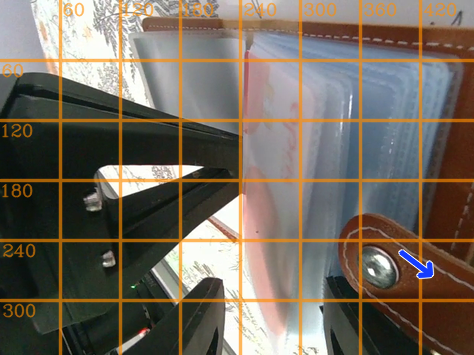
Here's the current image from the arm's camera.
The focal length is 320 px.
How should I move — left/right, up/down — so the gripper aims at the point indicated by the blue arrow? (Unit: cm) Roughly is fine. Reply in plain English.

To aim the arm at the point indicated by the blue arrow, jog it 3 cm to the right and 3 cm up.

